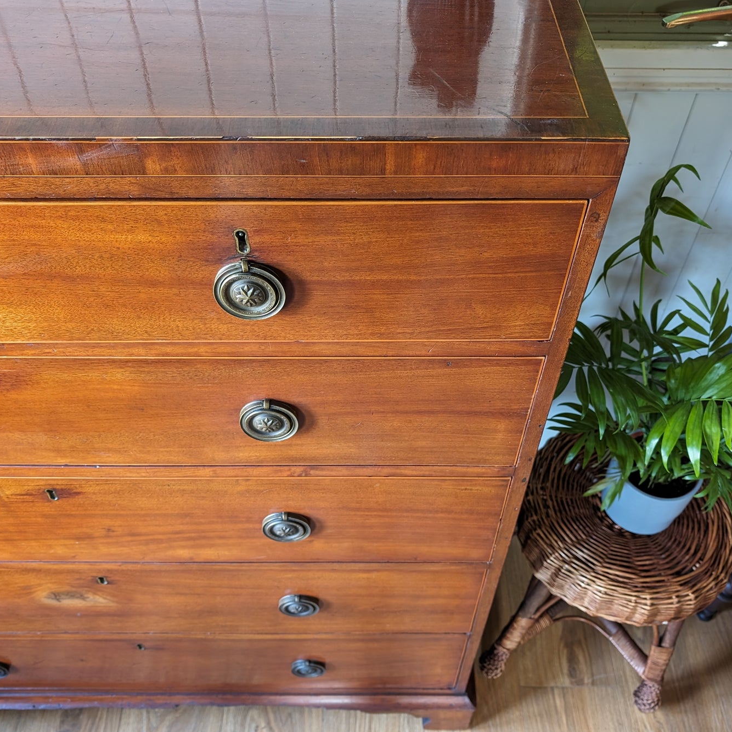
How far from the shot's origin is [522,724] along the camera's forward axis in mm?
1230

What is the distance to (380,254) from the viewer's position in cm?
59

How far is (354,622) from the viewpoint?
1.00 m

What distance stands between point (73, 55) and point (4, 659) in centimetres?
88

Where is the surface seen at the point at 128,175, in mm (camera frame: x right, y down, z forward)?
(-173, -138, 543)

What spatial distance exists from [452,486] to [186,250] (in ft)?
1.26

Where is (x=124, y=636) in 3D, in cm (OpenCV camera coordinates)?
(-33, 37, 102)

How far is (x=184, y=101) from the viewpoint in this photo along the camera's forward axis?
557mm

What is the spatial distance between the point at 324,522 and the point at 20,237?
17.3 inches

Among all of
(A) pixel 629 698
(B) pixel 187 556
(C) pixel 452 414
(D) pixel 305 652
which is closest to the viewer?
(C) pixel 452 414

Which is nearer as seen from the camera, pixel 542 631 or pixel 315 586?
pixel 315 586

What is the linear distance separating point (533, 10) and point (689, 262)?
633mm

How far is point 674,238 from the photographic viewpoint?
1144 millimetres

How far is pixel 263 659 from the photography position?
3.55 ft

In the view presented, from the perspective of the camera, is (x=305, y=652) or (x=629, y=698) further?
(x=629, y=698)

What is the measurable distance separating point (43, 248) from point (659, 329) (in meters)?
0.80

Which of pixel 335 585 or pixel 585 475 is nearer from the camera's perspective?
pixel 335 585

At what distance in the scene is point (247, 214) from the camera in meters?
0.57

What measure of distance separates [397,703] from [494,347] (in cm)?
73

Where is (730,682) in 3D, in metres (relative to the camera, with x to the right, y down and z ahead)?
(0.63, 0.55, 1.28)

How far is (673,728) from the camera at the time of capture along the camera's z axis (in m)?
1.23

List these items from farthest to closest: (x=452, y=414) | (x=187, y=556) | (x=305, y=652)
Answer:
(x=305, y=652) > (x=187, y=556) > (x=452, y=414)

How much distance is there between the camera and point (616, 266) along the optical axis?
116cm
